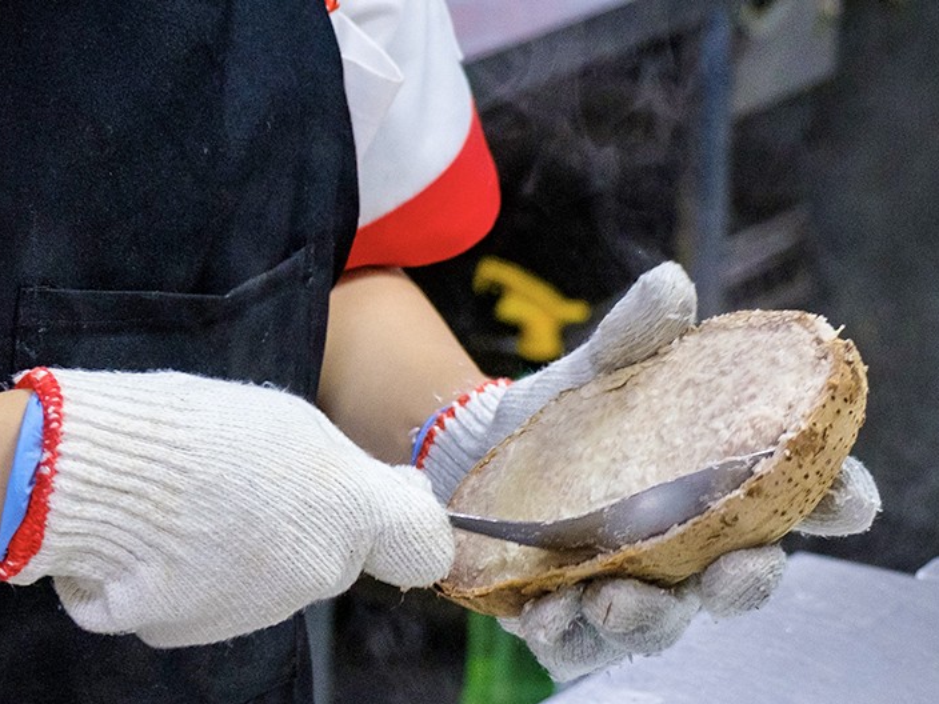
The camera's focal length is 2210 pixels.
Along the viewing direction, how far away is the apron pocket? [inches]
I'd estimate 38.1 inches.

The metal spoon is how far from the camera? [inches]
Roughly 35.8 inches.

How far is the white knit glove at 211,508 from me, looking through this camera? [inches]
Approximately 34.0 inches.

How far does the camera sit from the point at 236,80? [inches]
That's 37.9 inches.

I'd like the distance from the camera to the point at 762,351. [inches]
Approximately 38.3 inches.

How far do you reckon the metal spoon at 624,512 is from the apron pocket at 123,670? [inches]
roughly 9.3 inches

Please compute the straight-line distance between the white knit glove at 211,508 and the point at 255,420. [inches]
It's about 1.6 inches.

